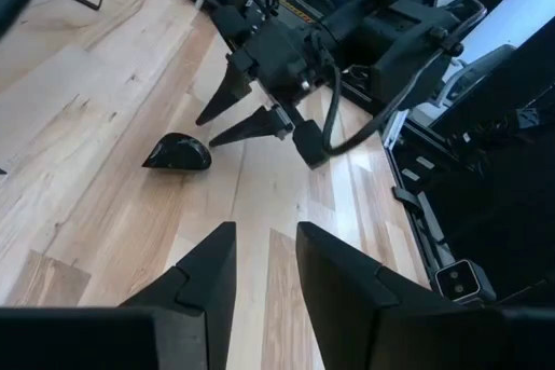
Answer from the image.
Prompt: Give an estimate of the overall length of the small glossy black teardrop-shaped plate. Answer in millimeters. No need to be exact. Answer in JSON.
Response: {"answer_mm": 53}

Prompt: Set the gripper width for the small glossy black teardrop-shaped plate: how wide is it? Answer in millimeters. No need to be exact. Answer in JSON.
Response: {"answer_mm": 34}

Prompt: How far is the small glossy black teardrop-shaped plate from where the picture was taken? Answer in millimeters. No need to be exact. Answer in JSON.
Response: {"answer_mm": 316}

